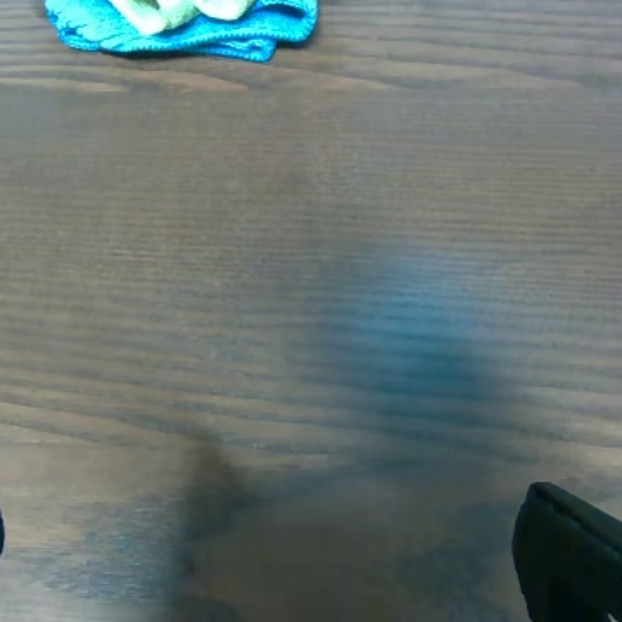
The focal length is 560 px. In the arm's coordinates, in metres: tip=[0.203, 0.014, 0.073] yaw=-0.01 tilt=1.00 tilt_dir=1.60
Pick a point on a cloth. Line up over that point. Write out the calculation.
Cloth: pixel (88, 31)
Where the gripper would land: (264, 569)
Gap right in the picture: about -0.086 m
Gap up in the picture: about 0.241 m
Picture right, in the arm's axes = (cos(yaw), sin(yaw)) = (cos(-0.01), sin(-0.01)) = (1.000, -0.010)
Picture up, in the arm's axes = (-sin(yaw), cos(yaw)) = (0.010, 1.000)
Move = gap right * picture right + gap up * picture up = -0.086 * (1.000, -0.010) + 0.241 * (0.010, 1.000) = (-0.084, 0.242) m
Target = tip + move = (0.203, 0.014) + (-0.084, 0.242) = (0.119, 0.256) m
Distance to move = sqrt((-0.084)^2 + 0.242^2) = 0.256 m
Already lined up (within 0.02 m)? 0.256 >= 0.02, so no
